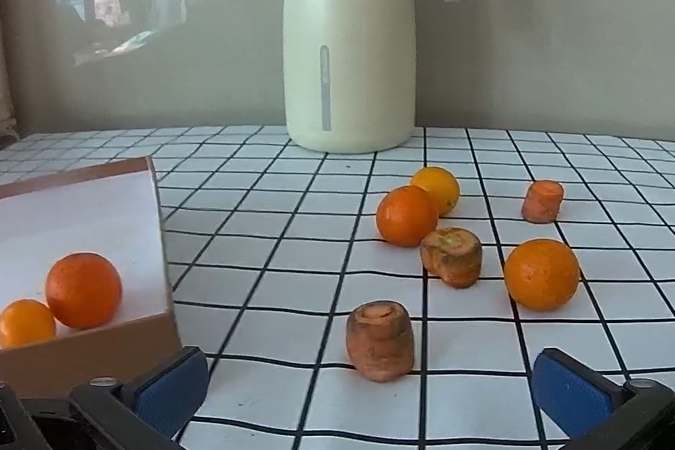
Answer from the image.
Query: How wide is the brown carrot stump at column 377, row 329 where the fingers would close on it?
Result: Just about 28 millimetres.
Query: I'd like to know the distance between the cream thermos jug at column 346, row 15 and the carrot stub at column 541, row 204.
Result: It comes to 241 millimetres.
Query: How far does the brown carrot stump at column 377, row 329 lie from the point of view of this shot?
Result: I'd estimate 201 millimetres.
